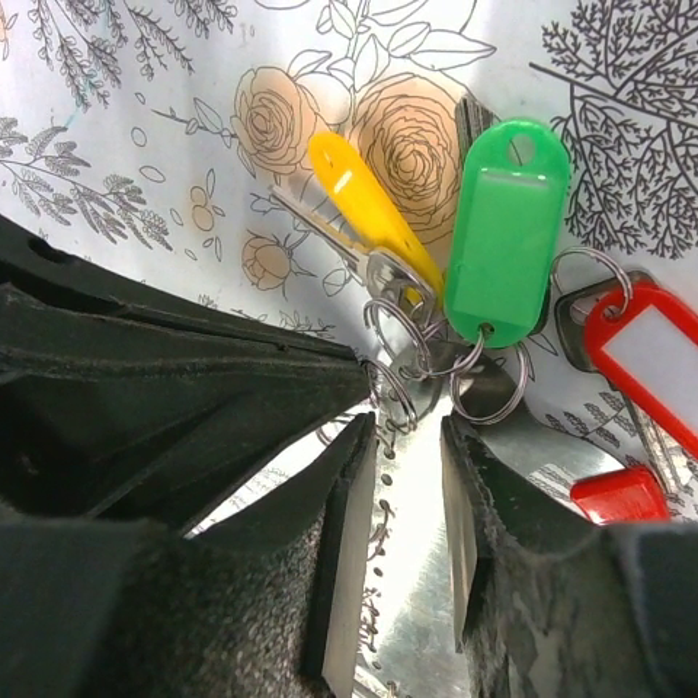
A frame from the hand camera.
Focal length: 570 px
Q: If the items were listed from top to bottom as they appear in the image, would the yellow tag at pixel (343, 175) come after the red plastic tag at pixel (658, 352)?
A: no
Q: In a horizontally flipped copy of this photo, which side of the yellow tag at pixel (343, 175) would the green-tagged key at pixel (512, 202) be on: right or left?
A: left
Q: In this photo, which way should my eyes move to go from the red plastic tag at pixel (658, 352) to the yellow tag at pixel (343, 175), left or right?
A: left
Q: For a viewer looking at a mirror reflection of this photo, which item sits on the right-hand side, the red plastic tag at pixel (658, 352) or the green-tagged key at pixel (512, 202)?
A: the green-tagged key
